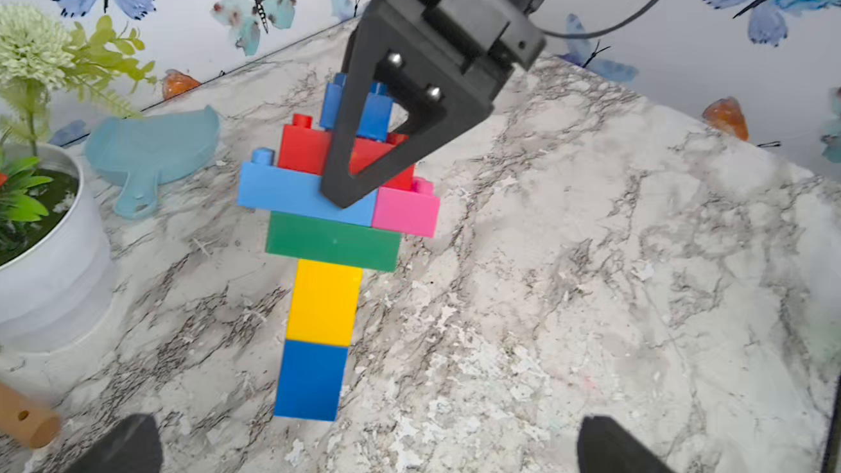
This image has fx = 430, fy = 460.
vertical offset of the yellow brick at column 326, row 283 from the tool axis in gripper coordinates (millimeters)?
Down by 41 mm.
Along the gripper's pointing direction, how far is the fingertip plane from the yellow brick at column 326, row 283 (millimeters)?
100 mm.
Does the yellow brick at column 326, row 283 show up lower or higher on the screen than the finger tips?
Higher.
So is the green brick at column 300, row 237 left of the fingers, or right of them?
Left.
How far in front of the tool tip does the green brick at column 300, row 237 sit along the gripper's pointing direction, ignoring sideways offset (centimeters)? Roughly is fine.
10 cm.
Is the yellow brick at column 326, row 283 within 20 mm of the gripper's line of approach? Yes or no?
No.
